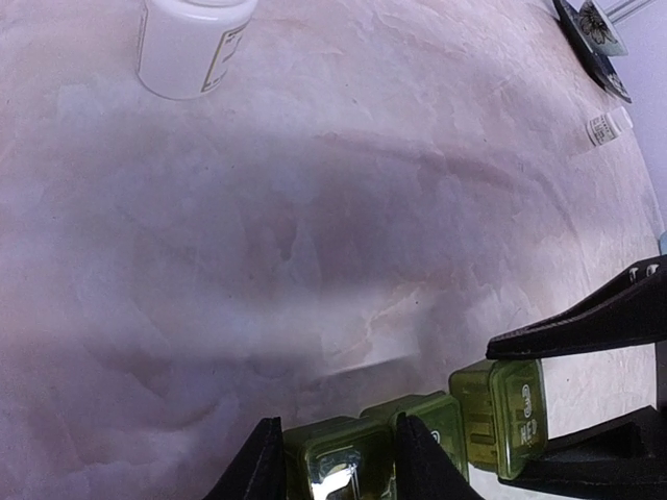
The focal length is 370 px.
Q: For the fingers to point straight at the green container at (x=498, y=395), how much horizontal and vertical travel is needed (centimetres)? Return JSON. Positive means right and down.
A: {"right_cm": 4.9, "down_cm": -0.4}
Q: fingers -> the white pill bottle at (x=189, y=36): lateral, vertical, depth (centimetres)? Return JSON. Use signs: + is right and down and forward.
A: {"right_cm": -4.1, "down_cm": -10.3, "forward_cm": 3.9}
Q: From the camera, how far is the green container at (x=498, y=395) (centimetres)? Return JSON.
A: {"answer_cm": 9.9}
